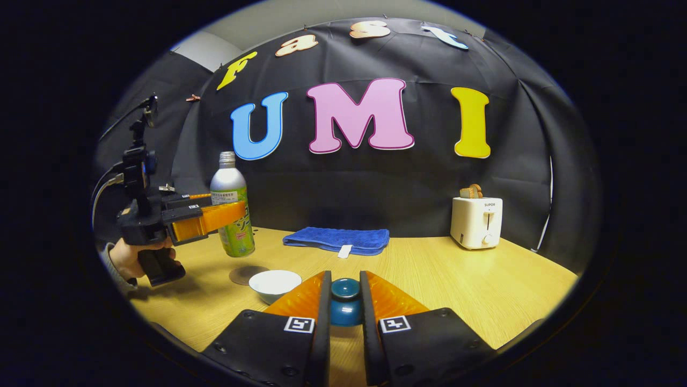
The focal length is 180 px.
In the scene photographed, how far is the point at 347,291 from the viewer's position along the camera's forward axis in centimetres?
10.9

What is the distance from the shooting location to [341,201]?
62.1 centimetres

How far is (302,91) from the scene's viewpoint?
0.572 meters

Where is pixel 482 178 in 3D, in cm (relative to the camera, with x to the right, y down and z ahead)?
(46.4, -7.4, 44.0)

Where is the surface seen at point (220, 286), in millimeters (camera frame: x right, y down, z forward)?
(-236, 191, 218)

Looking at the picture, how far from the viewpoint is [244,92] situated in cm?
65.1

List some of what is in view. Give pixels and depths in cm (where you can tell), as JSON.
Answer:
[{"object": "white teacup", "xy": [275, 284], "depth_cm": 20.9}, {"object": "folded blue cloth", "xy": [338, 239], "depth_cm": 54.5}, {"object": "wooden table", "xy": [455, 284], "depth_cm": 22.3}, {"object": "white toaster", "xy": [477, 221], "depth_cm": 33.6}, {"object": "round brown coaster", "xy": [248, 274]}, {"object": "dark blue teacup lid", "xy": [344, 312], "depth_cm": 9.4}]

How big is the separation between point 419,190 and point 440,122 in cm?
26.8

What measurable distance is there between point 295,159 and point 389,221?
444 mm

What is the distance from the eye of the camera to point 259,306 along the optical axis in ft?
0.616

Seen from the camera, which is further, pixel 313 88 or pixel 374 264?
pixel 313 88

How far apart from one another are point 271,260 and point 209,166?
0.843 metres

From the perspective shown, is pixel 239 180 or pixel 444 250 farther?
pixel 444 250

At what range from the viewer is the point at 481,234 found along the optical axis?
0.328m

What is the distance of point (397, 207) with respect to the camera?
566 mm

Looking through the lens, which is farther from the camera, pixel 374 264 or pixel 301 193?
pixel 301 193

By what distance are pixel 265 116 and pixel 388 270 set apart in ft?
2.632

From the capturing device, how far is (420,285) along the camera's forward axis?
0.252m
